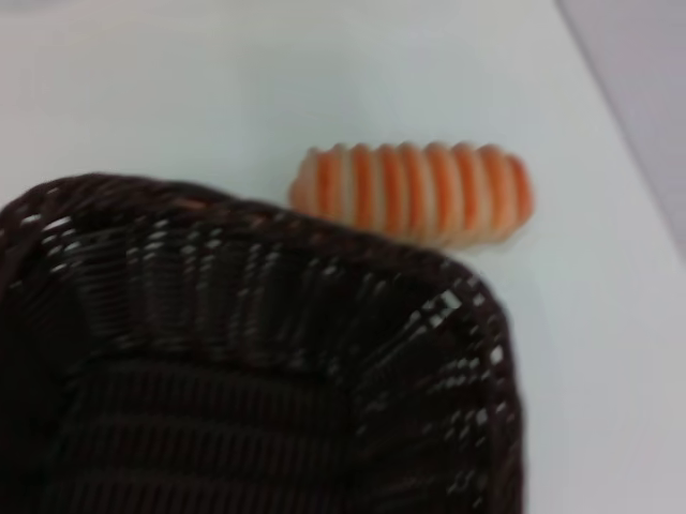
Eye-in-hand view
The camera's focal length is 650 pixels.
In this image, the depth of pixel (99, 390) is roughly 29.8 cm.
The camera sees the bread seen at (413, 192) at a depth of 34.6 cm.
Straight-line distance, the bread seen at (413, 192) to pixel (513, 162): 7.7 cm.
Between pixel (229, 183) and pixel (4, 438), the distance is 17.7 cm.
Relative to the camera, pixel (4, 438) sits at a depth of 25.9 cm.
Seen from the camera, pixel (229, 183) lies at a depth of 37.6 cm.
The scene depth at pixel (513, 162) is 38.4 cm.
